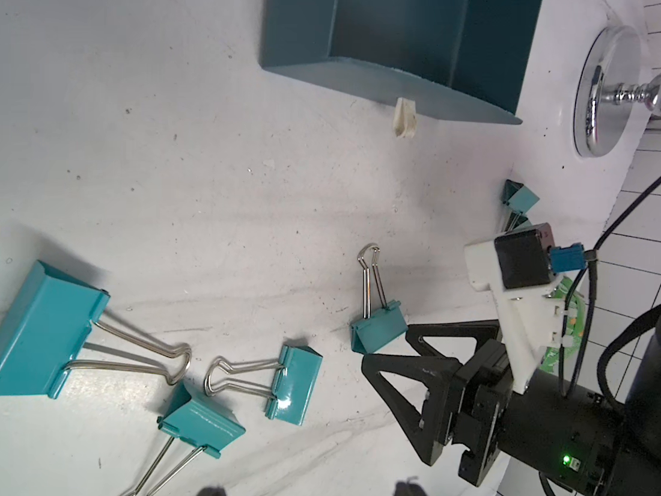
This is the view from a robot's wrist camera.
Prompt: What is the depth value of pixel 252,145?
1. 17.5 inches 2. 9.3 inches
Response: 2

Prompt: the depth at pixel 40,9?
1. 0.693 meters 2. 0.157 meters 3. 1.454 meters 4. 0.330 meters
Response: 2

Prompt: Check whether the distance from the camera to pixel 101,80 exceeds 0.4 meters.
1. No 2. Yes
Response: 1

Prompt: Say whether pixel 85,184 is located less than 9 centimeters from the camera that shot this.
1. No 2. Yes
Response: 1

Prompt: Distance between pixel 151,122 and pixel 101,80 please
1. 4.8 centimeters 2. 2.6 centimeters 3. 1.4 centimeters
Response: 2

